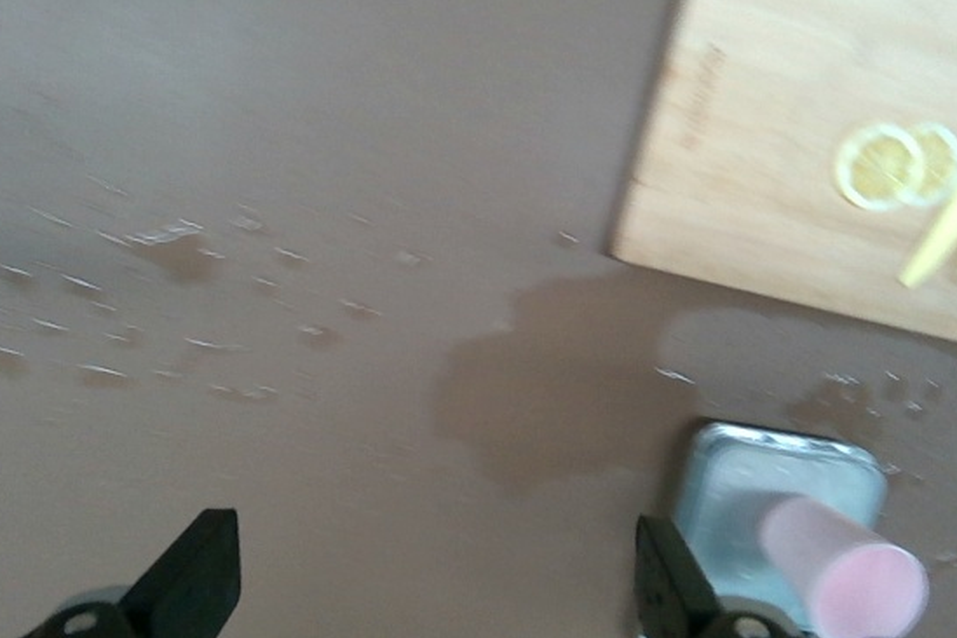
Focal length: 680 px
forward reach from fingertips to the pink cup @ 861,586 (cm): 24
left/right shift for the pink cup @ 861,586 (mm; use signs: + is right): +248
